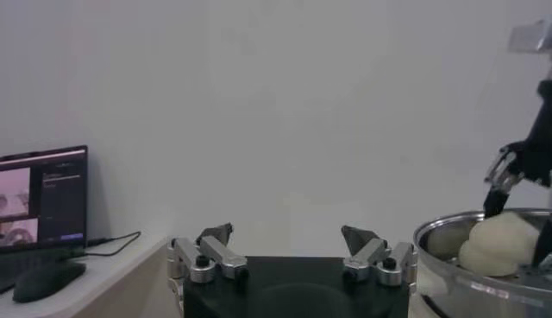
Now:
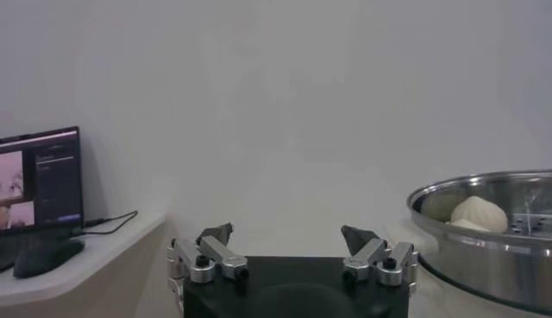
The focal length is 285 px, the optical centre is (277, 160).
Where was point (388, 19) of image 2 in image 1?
[395, 51]
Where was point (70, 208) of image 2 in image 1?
[73, 227]
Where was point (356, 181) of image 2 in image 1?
[361, 209]
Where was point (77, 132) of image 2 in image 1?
[85, 151]
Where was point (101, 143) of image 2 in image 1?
[108, 162]
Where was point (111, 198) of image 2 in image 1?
[115, 217]
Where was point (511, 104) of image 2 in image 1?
[516, 137]
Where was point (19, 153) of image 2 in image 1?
[27, 170]
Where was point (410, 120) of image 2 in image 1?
[415, 150]
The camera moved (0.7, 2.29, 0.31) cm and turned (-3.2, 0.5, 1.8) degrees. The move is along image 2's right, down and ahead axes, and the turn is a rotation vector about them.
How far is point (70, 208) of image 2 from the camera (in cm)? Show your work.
Match in image 1: (73, 227)
Lens distortion: small
Corrected for the turn = (73, 227) rotated by (3.2, -0.5, -1.8) degrees = (74, 217)
Disparity in y = 217 - 208 = 9 px, too small to triangulate
Depth by eye ≈ 69.2 cm
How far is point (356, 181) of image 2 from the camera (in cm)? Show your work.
Match in image 1: (361, 209)
Lens distortion: small
Corrected for the turn = (361, 209) rotated by (3.2, -0.5, -1.8) degrees = (359, 190)
Disparity in y = 190 - 181 = 9 px, too small to triangulate
Depth by eye ≈ 69.7 cm
